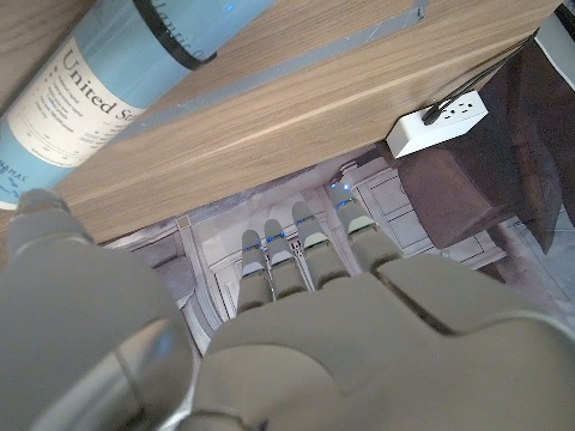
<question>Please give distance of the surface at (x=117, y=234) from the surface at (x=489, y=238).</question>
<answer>About 0.701 metres apart.</answer>
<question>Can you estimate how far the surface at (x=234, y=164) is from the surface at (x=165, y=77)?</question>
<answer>About 0.267 metres apart.</answer>
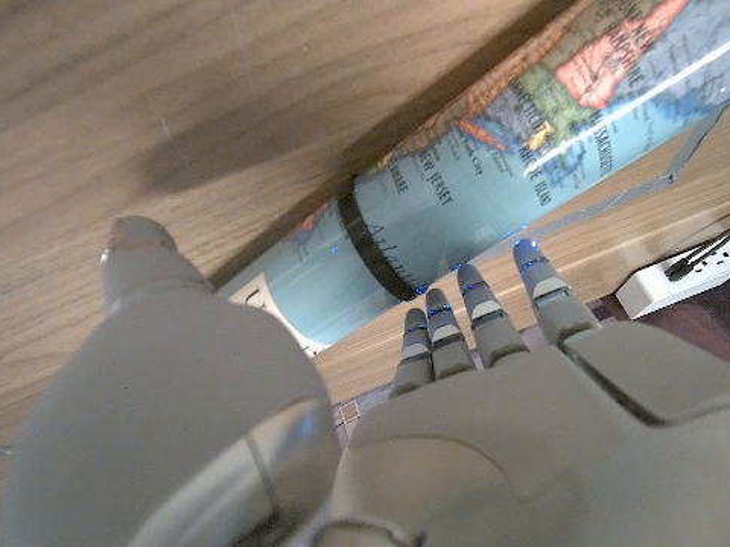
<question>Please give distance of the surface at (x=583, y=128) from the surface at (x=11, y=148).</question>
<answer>About 0.189 metres apart.</answer>
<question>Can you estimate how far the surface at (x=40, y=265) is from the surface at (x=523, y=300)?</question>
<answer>About 0.393 metres apart.</answer>
